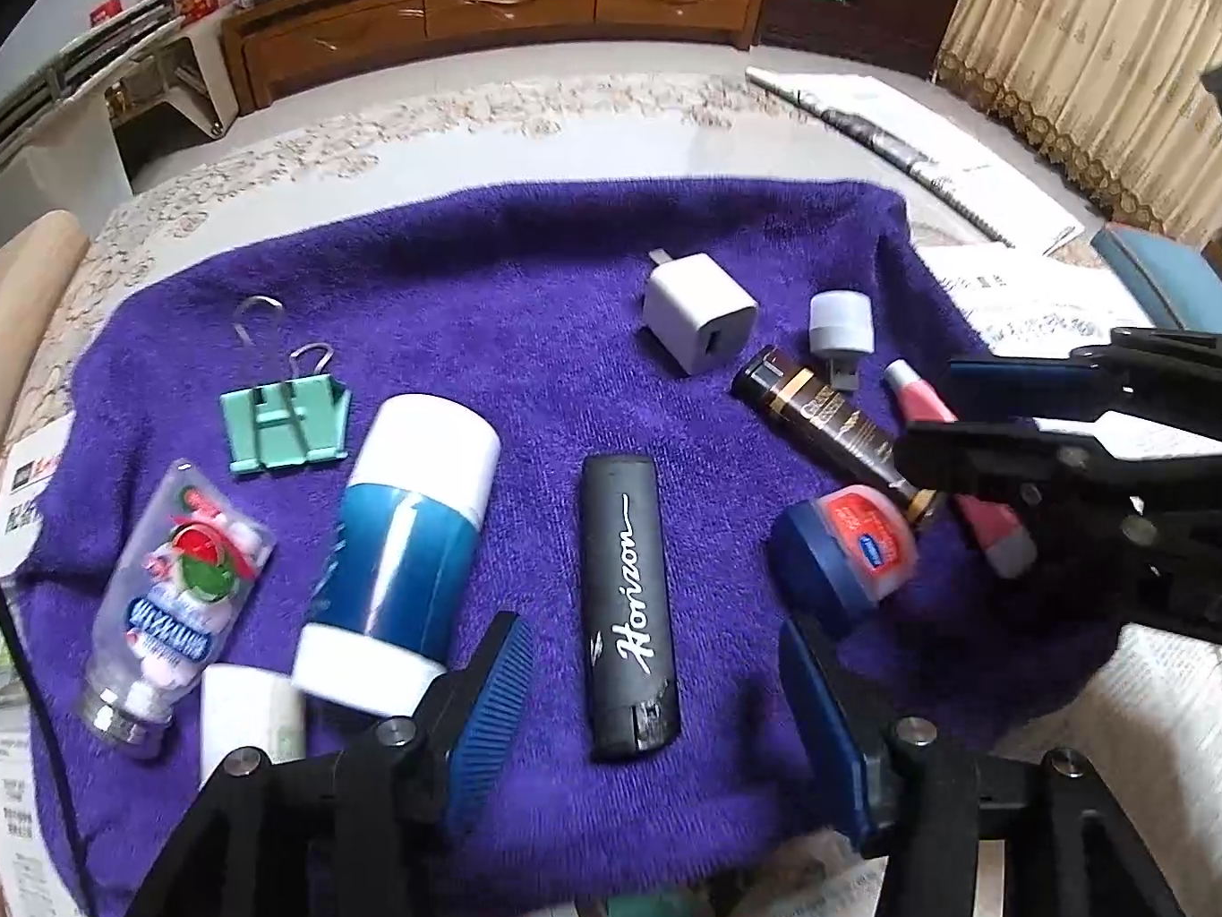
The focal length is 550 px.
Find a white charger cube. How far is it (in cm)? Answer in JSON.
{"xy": [701, 312], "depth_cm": 16.1}
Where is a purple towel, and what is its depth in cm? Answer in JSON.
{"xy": [504, 266], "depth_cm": 18.9}
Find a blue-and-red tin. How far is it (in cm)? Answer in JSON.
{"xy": [849, 548], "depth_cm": 13.5}
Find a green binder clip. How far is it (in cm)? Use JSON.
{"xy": [285, 418], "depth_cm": 13.9}
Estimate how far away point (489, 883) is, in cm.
8.1
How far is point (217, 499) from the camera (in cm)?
11.2
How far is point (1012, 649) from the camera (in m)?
0.14
